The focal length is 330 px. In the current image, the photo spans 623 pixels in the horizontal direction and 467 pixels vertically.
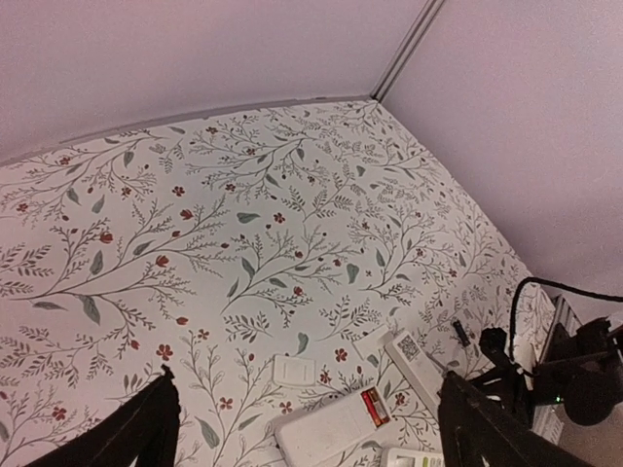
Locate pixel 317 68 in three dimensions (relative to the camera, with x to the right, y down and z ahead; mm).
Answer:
(19, -339, 646)

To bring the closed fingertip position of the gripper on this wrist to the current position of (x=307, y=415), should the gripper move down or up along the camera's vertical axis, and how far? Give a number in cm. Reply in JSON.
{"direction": "down", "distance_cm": 13.5}

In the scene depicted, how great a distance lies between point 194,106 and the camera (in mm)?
525

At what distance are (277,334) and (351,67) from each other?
63.0 cm

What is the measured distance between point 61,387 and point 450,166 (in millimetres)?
880

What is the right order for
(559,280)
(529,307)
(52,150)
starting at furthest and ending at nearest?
1. (559,280)
2. (529,307)
3. (52,150)

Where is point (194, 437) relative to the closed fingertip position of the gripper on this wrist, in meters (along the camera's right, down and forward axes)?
(-0.108, 0.143, 0.164)

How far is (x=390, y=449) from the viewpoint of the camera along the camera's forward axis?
0.994 ft

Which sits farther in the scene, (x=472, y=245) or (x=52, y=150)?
(x=472, y=245)

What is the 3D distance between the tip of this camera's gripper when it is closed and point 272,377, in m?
0.26

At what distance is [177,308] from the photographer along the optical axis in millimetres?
328

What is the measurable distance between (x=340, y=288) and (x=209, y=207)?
0.20 m

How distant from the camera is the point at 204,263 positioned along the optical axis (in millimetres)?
372

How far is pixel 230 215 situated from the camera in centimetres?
42.6

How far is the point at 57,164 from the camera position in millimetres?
358

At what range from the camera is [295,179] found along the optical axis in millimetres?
516

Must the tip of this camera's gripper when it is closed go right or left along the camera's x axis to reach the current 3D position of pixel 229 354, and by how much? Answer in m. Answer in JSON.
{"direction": "left", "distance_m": 0.083}

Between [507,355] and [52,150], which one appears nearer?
[507,355]

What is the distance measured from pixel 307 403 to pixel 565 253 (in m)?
0.70

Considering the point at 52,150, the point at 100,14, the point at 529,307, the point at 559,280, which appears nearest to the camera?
the point at 100,14

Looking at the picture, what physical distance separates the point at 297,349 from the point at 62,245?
29.4cm

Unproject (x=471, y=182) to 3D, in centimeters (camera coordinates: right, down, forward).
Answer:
(40.9, -11.7, 76.2)

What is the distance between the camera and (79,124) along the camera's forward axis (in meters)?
0.39

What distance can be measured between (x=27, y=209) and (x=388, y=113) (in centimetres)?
79.6

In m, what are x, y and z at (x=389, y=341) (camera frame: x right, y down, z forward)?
(0.104, 0.145, 0.403)

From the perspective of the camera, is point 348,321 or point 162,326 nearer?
point 162,326

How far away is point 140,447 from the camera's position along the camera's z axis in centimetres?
6.7
